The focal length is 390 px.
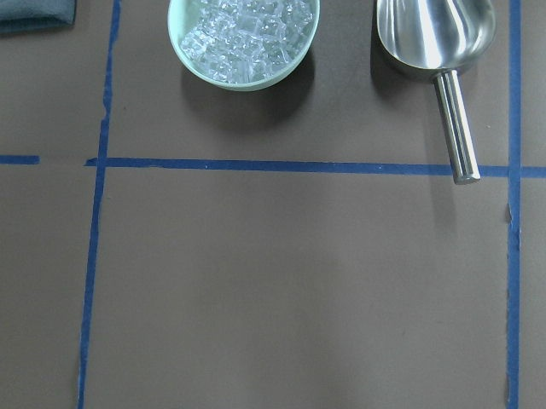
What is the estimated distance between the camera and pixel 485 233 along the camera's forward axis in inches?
14.03

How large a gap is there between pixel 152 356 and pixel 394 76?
1.183ft

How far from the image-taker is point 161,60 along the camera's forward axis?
0.414m

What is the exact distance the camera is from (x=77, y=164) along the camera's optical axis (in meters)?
0.416

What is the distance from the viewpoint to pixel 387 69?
1.252 feet

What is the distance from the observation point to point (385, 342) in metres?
0.359

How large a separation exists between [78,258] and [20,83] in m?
0.208

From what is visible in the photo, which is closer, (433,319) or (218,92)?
(433,319)

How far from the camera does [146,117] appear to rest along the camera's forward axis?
41.0cm

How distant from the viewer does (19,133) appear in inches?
16.85

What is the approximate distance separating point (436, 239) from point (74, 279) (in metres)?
0.359

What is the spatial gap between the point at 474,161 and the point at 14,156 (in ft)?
1.493

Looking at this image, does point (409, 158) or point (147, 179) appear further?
point (147, 179)

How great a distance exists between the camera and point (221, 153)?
0.396 meters

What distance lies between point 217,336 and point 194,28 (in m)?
0.294

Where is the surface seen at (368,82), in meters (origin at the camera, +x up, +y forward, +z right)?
(0.118, 0.383, 0.092)

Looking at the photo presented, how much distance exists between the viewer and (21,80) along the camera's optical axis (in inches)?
17.07

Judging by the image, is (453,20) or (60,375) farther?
(60,375)

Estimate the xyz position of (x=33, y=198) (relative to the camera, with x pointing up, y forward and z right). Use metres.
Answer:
(0.005, 0.419, -0.256)

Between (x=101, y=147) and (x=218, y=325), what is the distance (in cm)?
22.1

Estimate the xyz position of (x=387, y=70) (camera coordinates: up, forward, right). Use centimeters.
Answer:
(12.9, 38.1, 11.0)
